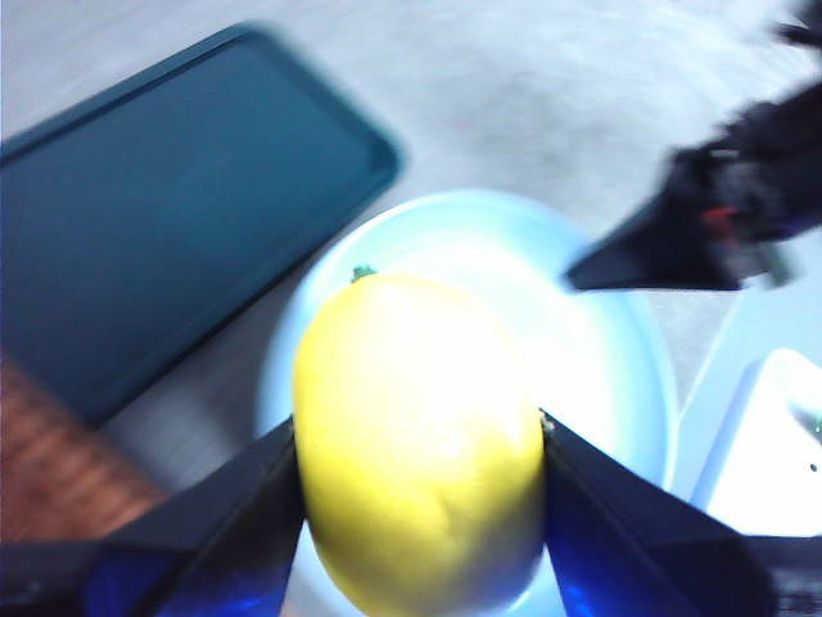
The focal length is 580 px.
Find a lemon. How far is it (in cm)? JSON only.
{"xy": [418, 433], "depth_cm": 9.7}
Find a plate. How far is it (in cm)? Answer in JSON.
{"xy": [600, 373], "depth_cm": 38.4}
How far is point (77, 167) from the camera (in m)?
0.347
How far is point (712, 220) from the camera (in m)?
0.274
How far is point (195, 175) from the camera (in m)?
0.366
